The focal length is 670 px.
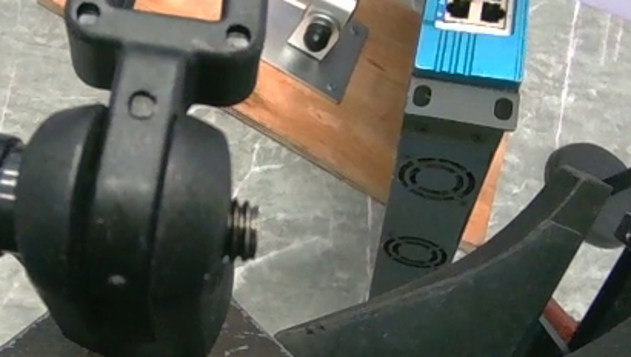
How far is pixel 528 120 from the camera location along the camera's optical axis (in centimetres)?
72.9

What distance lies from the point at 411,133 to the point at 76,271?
0.855 feet

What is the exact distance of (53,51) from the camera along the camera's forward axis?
0.514 meters

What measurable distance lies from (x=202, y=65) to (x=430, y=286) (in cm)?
15.0

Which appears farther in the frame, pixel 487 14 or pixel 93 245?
pixel 487 14

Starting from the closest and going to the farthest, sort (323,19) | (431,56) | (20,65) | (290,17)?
(431,56) < (20,65) < (323,19) < (290,17)

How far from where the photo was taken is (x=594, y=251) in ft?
2.295

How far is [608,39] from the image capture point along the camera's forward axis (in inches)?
33.55

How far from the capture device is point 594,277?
684mm

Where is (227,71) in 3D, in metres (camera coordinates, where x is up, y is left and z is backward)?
(0.015, 0.013, -0.095)

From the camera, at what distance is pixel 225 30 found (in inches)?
3.71

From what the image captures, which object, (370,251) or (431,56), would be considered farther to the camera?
(370,251)

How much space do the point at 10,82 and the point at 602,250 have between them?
574 mm

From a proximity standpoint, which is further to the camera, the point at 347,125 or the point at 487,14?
the point at 347,125

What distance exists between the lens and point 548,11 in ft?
2.709

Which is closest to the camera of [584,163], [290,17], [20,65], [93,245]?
[93,245]

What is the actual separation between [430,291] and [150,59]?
0.521ft

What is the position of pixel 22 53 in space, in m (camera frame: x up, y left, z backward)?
(0.101, 0.235, -0.501)

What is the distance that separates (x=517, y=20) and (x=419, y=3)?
442 mm

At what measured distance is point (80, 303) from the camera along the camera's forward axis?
0.246 feet

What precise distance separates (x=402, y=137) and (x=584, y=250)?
434 mm

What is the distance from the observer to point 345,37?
64.4 cm

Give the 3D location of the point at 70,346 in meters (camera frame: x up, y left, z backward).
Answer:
(-0.022, 0.032, -0.082)
